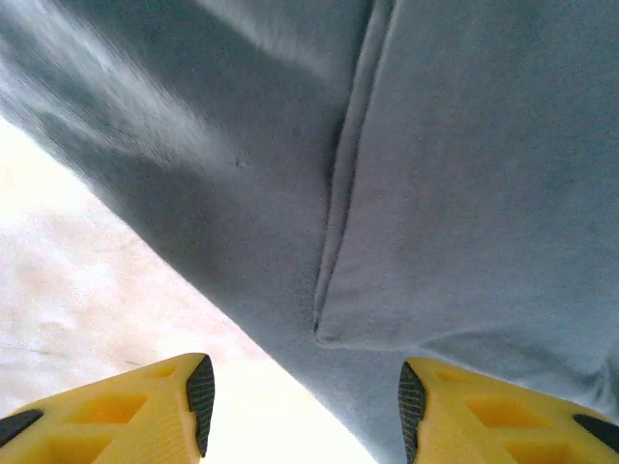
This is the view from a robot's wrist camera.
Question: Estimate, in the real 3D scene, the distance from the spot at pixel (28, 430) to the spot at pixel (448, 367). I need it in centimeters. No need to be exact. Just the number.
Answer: 8

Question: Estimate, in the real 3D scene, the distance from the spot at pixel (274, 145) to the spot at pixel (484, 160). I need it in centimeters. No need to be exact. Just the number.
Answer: 6

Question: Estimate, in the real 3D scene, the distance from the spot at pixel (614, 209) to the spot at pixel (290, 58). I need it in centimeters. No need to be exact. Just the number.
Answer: 11

